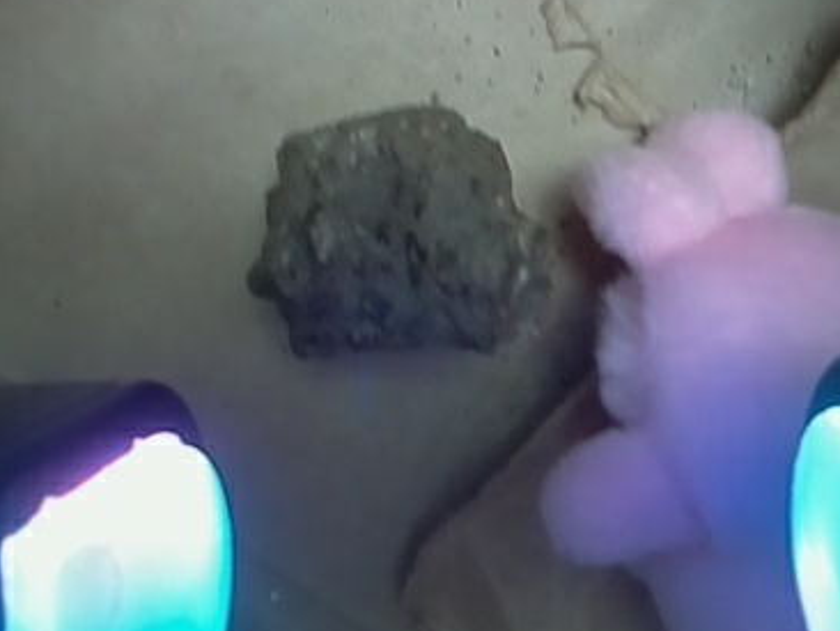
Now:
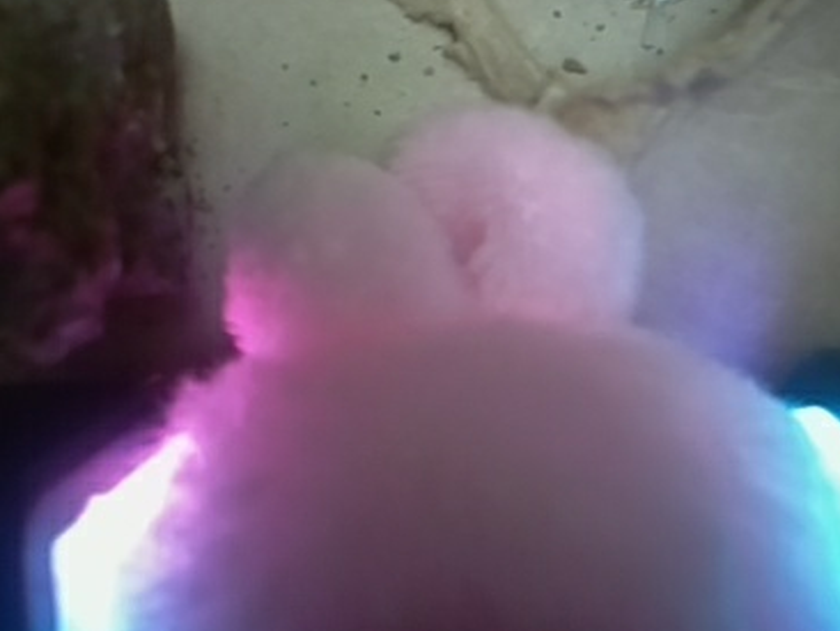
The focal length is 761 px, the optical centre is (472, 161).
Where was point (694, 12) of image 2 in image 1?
[770, 87]
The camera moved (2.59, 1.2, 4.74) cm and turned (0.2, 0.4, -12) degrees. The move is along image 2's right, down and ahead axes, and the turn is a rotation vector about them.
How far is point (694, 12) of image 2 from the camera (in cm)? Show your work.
Same point in image 1: (770, 87)
Lens distortion: small
With the camera's turn undone = (770, 87) rotated by (-0.2, -0.4, 12) degrees = (772, 153)
Shift in y = 153 - 12 = 141 px
Pixels from centre = 153 - 161 = -8 px
Depth = (focal length · move down - pixels from centre · move ahead) / shift = (761 · 1.2 - (-8) · 4.74) / 141 = (913.2 - (-37.92)) / 141 = 951.12 / 141 = 6.7 cm
